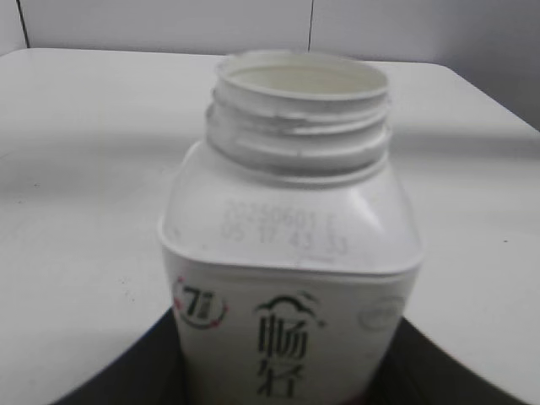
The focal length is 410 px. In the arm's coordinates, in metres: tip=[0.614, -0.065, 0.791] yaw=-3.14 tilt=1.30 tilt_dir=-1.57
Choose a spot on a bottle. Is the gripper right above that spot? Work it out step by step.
Bottle: pixel (317, 303)
Where the gripper would land: (275, 402)
Gap right in the image: about 0.006 m
Gap up in the image: about -0.028 m, after correcting for the viewing angle (in raw pixels, the point is above the landing spot)
Image right, in the arm's axes = (cos(yaw), sin(yaw)) = (cos(-3.14), sin(-3.14)) = (-1.000, -0.002)
Image up, in the arm's axes = (-sin(yaw), cos(yaw)) = (0.002, -1.000)
Move = gap right * image right + gap up * image up = 0.006 * (-1.000, -0.002) + (-0.028) * (0.002, -1.000) = (-0.006, 0.028) m
New position = tip + move = (0.614, -0.065) + (-0.006, 0.028) = (0.608, -0.037) m
Distance to move = sqrt((-0.006)^2 + 0.028^2) = 0.029 m
Lined up (within 0.02 m)? 0.029 >= 0.02, so no
